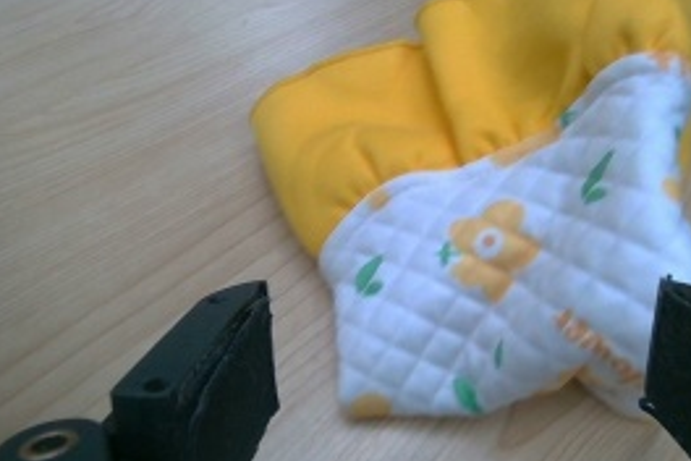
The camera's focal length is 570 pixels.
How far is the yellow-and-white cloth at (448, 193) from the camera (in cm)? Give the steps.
Actual span ≈ 13.1 cm
Edges: (276, 193), (679, 193)
Span in the image = 679 - 276 = 403 px
Depth = focal length × actual span / span in the image = 570 × 13.1 / 403 = 18.5 cm
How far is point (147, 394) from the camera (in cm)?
6.6
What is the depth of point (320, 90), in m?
0.22
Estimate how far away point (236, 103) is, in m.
0.25
